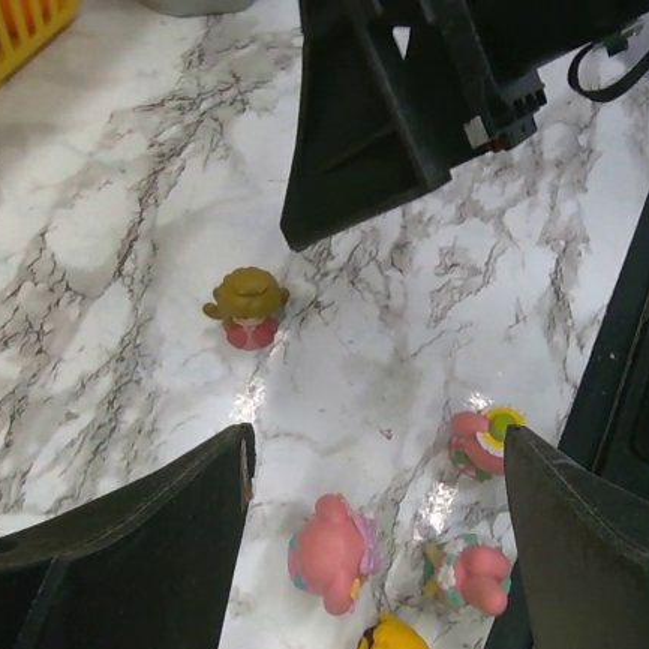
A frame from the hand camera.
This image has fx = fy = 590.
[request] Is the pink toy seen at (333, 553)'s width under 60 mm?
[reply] yes
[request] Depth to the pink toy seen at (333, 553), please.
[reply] about 0.290 m
